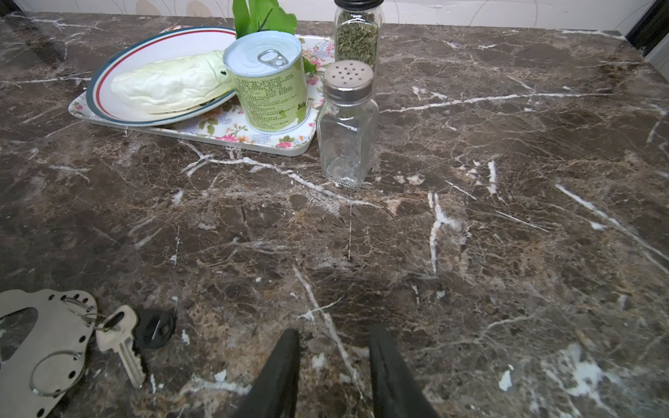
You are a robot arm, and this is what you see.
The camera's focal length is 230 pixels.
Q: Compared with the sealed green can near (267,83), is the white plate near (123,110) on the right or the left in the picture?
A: left
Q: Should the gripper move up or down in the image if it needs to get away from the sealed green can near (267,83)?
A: down
